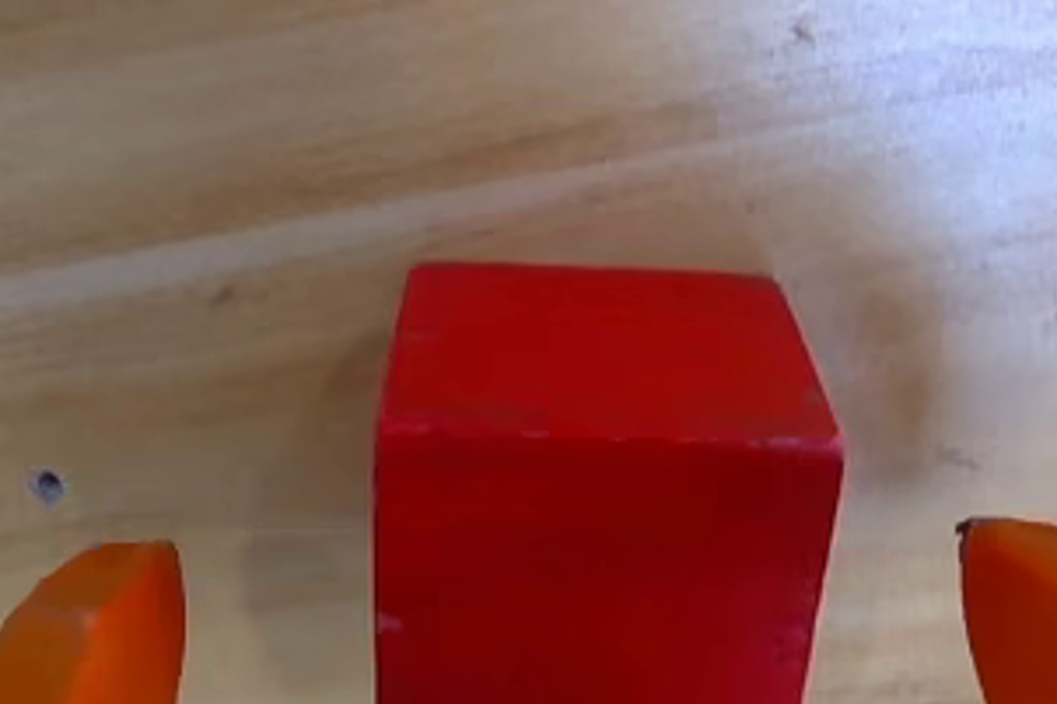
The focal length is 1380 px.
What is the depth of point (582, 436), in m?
0.114
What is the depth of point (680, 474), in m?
0.115
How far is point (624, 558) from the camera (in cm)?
12.0
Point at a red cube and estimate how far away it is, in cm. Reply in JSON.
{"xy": [603, 530], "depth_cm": 11.8}
